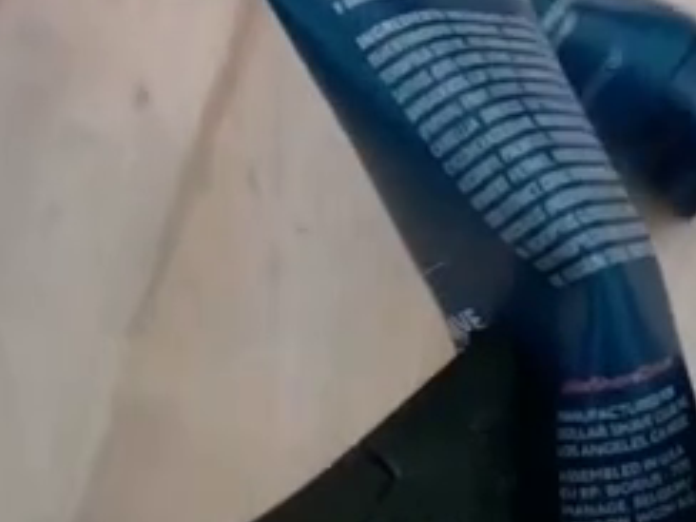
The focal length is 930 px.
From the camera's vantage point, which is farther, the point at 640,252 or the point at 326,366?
the point at 326,366

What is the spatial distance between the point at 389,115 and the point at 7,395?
0.298 feet

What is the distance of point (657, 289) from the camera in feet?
0.301

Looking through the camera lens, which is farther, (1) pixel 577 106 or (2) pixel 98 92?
(2) pixel 98 92

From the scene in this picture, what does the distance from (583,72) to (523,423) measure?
67mm

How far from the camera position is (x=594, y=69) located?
0.137 meters

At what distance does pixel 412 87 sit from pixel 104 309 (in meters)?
0.083

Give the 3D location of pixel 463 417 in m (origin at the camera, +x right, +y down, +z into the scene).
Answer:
(0.010, 0.014, 0.080)

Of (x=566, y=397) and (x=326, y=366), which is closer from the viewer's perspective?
(x=566, y=397)

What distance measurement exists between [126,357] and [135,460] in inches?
0.64

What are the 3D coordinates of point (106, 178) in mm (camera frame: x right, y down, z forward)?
(-40, -14, 165)

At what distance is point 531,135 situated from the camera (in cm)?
9.2

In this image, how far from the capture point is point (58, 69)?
6.74 inches

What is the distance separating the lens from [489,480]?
0.077 meters

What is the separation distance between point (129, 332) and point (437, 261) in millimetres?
75

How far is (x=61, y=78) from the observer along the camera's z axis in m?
0.171

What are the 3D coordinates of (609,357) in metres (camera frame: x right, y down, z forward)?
(0.025, 0.009, 0.087)

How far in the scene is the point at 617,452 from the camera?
0.086 meters

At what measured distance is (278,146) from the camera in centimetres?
16.4

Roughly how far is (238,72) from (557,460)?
0.104 meters

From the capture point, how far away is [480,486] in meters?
0.074
